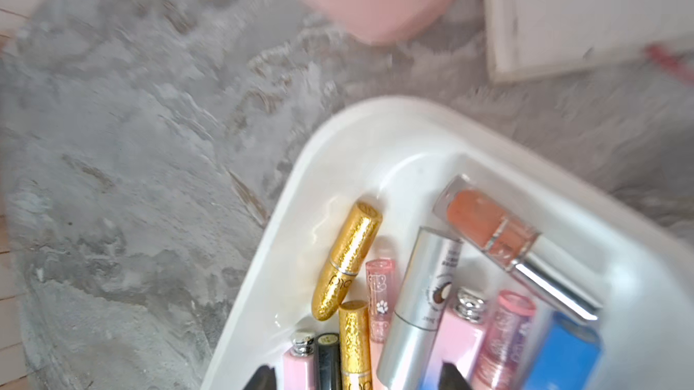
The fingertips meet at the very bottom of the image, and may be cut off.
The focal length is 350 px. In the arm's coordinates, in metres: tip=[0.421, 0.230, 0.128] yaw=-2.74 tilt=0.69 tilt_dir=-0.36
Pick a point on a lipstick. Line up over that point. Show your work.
Lipstick: pixel (477, 216)
Where the gripper would land: (454, 295)
Offset right in the image ≈ 0.012 m
Offset up in the image ≈ 0.037 m
Image right, in the arm's axes = (cos(yaw), sin(yaw)) = (cos(-2.74), sin(-2.74)) = (-0.920, -0.391)
Image up, in the arm's axes = (-sin(yaw), cos(yaw)) = (0.391, -0.920)
Move = offset right · image right + offset up · image up = 0.012 · (-0.920, -0.391) + 0.037 · (0.391, -0.920) = (0.003, -0.039) m
New position = tip + move = (0.421, 0.230) + (0.003, -0.039) = (0.424, 0.191) m
Length of the move = √(0.003² + (-0.039)²) = 0.039 m
Lined up before the move (within 0.02 m)? 0.039 ≥ 0.02, so no
